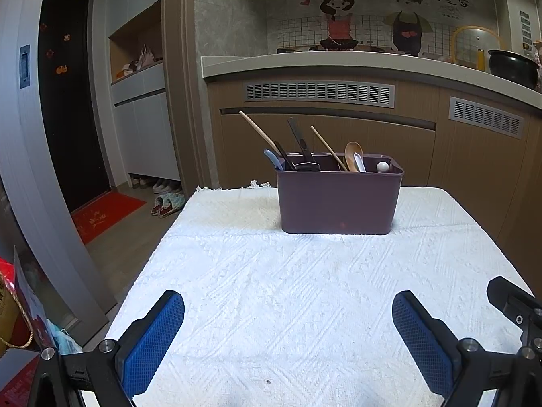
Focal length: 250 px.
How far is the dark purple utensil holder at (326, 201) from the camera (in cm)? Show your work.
Real span ≈ 18.0 cm
Opposite edges: (278, 192), (398, 194)
Apparent span = sqrt((398 - 278)^2 + (194 - 192)^2) = 120 px
Depth = focal length * real span / apparent span = 250 * 18.0 / 120 = 37.5 cm
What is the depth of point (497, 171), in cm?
63.1
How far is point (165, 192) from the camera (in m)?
1.744
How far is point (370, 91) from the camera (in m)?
0.724
